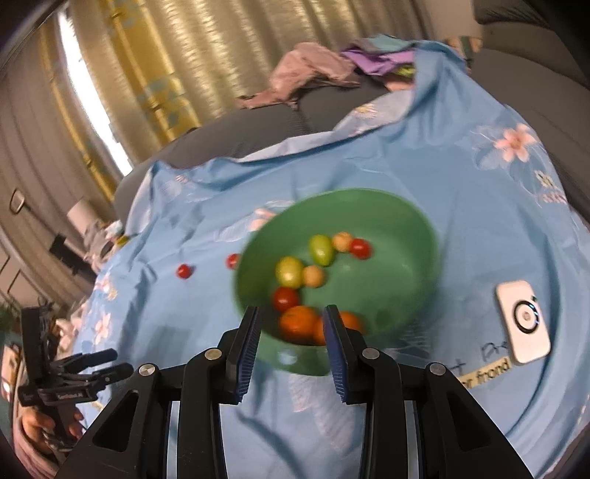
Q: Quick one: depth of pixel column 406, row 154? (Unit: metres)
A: 0.442 m
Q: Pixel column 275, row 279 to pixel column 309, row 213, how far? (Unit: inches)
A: 3.7 in
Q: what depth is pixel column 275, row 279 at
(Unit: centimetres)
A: 28.4 cm
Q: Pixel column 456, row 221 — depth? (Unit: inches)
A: 10.5 in
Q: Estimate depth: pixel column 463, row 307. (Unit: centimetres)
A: 18.6 cm
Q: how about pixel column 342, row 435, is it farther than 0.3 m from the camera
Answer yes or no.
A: No
